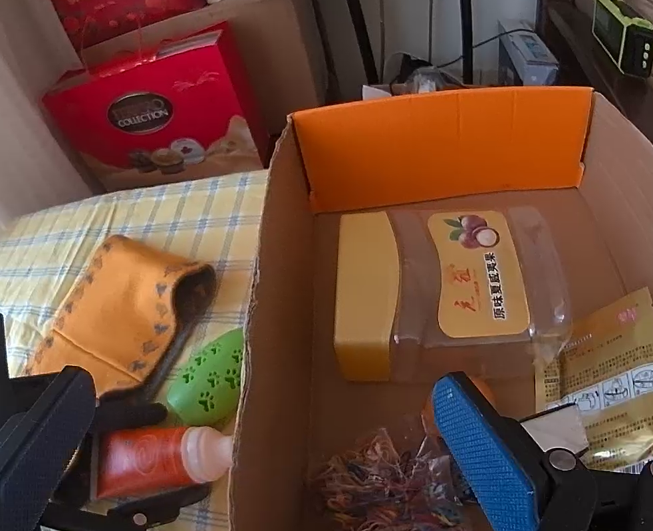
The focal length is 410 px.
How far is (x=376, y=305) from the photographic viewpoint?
0.201m

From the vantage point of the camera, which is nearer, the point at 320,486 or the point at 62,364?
the point at 320,486

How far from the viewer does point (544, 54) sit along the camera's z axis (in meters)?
0.645

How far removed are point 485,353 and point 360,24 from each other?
701mm

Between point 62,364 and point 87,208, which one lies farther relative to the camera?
point 87,208

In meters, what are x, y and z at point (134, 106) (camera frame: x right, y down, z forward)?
(-0.282, -0.240, 0.533)

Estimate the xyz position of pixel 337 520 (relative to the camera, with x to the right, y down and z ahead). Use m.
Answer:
(0.010, 0.128, 0.178)

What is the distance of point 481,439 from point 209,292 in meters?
0.248

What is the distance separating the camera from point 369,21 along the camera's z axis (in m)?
0.809

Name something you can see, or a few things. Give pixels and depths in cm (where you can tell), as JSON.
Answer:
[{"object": "yellow paper packet", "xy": [614, 376]}, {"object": "yellow label", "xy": [468, 289], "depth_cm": 19.8}]

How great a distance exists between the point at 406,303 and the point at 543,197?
0.616 ft

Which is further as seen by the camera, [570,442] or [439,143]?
[439,143]

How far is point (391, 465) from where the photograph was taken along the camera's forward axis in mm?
195

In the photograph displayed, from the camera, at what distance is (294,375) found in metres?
0.214

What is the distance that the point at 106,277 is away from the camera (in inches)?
11.95

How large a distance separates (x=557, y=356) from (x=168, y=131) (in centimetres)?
58.7

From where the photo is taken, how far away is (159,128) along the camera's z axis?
1.874 feet

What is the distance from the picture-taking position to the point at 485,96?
250mm
